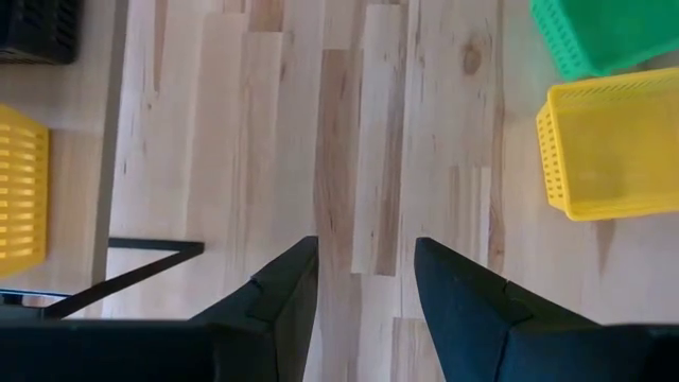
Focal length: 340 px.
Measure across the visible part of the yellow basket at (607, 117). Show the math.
Actual size ≈ 11.5 cm
Edges: (605, 78), (621, 217)
Size in the image = √((621 − 605)² + (217 − 78)²) = 140 px
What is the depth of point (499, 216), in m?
0.340
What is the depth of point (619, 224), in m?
0.330
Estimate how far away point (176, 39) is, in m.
0.378
